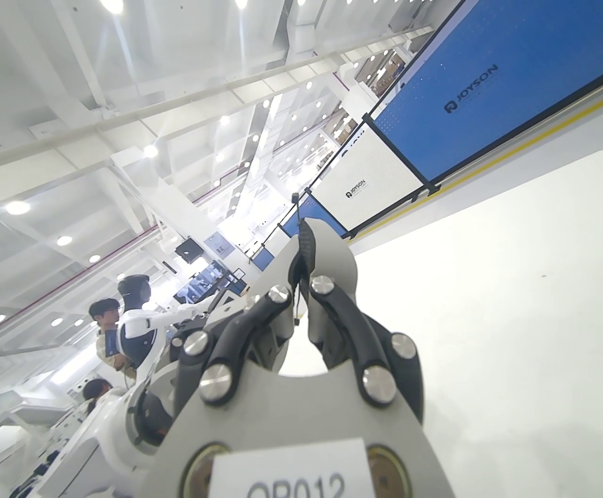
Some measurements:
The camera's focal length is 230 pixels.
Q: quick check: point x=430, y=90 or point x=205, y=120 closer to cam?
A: point x=430, y=90
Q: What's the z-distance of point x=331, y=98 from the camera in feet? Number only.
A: 28.3
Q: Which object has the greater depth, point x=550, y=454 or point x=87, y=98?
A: point x=87, y=98
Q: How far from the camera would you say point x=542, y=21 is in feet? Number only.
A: 4.3
